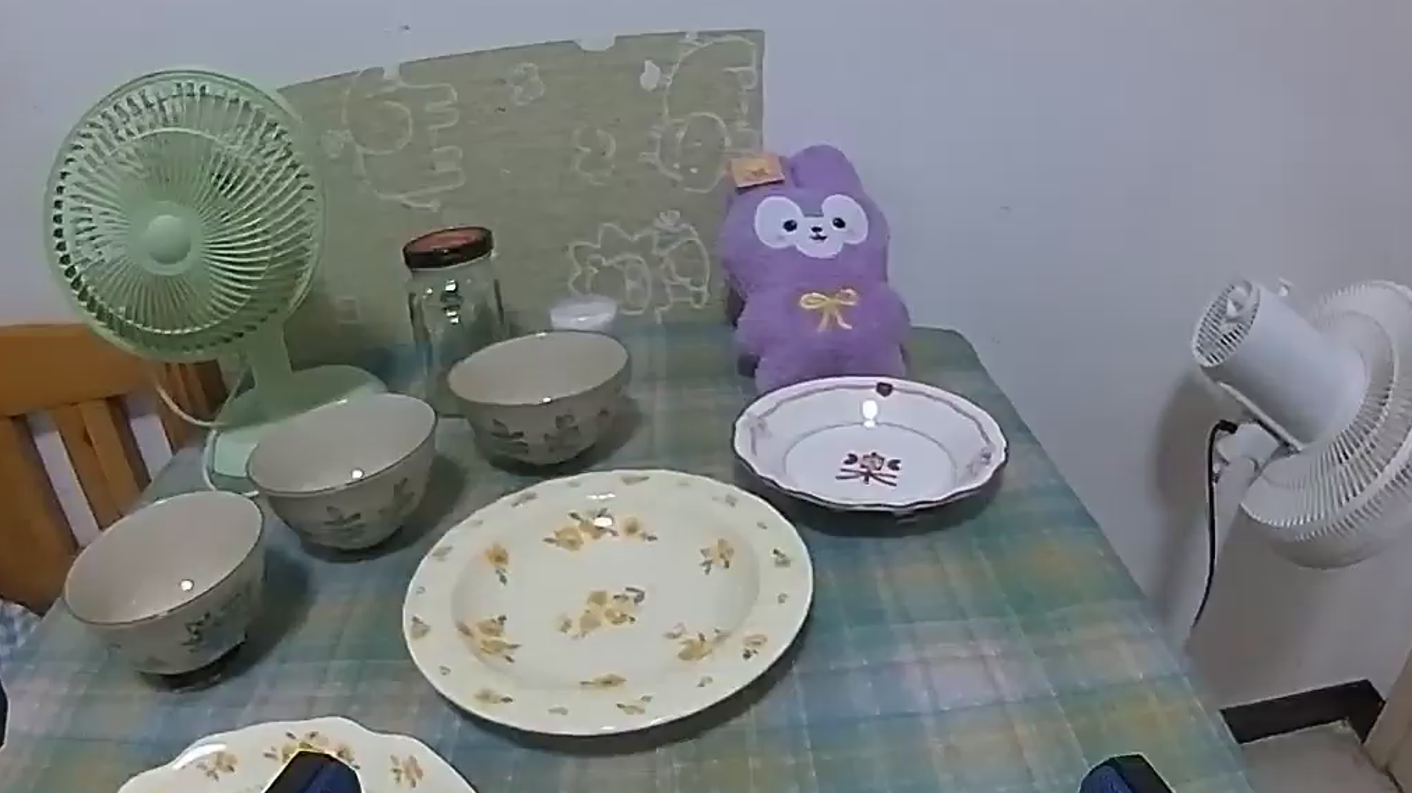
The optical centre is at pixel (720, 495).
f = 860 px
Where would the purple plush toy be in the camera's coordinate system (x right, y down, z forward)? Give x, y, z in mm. (68, -211, 639)
